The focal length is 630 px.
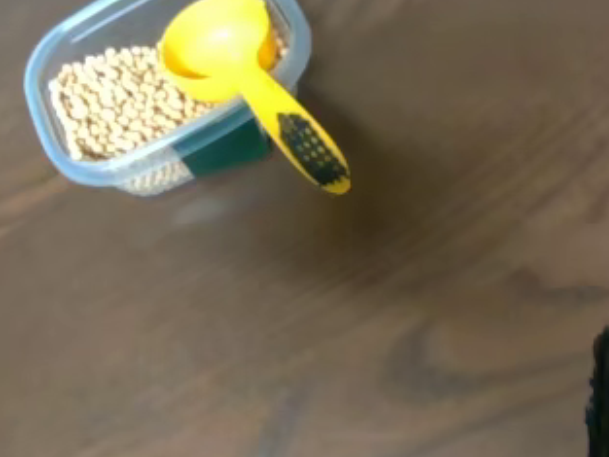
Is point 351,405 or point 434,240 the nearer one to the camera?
point 351,405

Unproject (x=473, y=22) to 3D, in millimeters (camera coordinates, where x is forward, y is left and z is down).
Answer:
(399, -106, -130)

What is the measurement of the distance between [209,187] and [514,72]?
19.6 centimetres

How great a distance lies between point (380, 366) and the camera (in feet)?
1.10

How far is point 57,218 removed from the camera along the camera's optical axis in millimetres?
398

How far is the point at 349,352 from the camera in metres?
0.34

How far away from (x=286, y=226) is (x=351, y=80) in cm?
10.4

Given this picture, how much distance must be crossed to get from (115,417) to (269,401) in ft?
0.29

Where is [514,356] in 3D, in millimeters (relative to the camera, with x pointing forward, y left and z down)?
(327, -104, 64)

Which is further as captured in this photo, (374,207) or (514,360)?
(374,207)

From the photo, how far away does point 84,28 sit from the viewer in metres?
0.36

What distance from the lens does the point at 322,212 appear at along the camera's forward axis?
370 millimetres

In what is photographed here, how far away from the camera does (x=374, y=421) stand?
326 millimetres

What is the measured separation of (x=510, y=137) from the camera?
36.8 centimetres

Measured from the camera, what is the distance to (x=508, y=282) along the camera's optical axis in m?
0.34

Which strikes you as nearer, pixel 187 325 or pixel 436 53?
pixel 187 325

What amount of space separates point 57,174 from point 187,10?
0.14 meters

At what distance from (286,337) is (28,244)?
18.1 cm

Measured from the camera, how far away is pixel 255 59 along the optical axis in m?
0.33

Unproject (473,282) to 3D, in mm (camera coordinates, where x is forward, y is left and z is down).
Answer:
(342, -88, 28)

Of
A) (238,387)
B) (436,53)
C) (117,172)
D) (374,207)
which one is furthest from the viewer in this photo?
(436,53)

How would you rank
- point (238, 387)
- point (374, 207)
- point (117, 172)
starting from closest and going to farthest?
1. point (117, 172)
2. point (238, 387)
3. point (374, 207)

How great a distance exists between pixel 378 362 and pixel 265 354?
60mm
